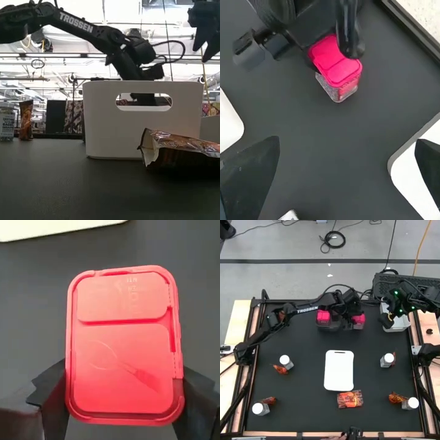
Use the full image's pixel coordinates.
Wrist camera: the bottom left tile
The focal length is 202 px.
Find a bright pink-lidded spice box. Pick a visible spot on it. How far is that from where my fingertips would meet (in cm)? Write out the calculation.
Where the fingertips would meet: pixel (117, 368), depth ≈ 11.0 cm
Bright pink-lidded spice box: pixel (123, 344), depth ≈ 8.1 cm
Ahead = object depth - fingertip depth = 8.1 - 11.0 = -2.9 cm
Right of the fingertips ≈ 0.0 cm
Down from the fingertips ≈ -1.5 cm
Straight-line distance = √(ahead² + right² + down²) = √((-2.9)² + 0.0² + (-1.5)²) = 3.3 cm
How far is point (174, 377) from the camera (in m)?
0.076
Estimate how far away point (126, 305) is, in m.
0.083
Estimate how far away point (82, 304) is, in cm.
8.8
